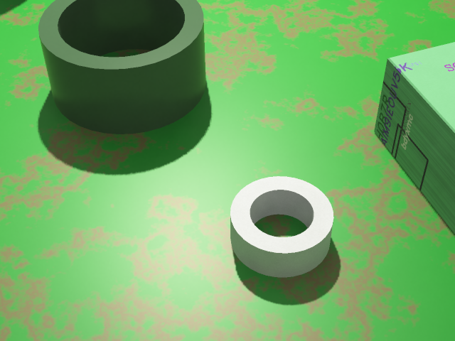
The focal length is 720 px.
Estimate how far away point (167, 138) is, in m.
0.428
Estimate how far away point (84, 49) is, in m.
0.474
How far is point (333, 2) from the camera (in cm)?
53.3
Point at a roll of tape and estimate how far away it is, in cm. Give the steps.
Location: (276, 249)
Opposite edges: (230, 226), (332, 226)
Span in pixels = 332 - 230 = 102 px
Physical span ≈ 5.0 cm
Distance from the camera = focal length · physical span / span in pixels = 720 · 5.0 / 102 = 35.3 cm
